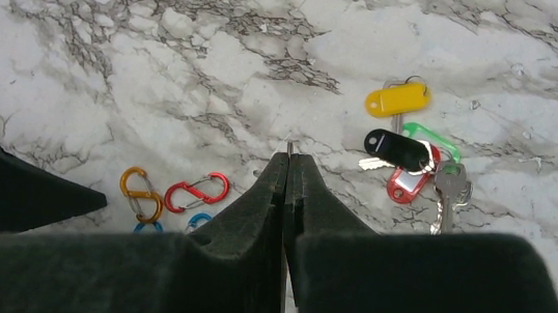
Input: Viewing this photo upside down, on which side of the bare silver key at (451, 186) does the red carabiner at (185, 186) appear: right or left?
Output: Right
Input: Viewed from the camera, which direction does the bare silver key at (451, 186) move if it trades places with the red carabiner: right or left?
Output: Left
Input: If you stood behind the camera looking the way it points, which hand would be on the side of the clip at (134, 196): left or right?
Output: Left
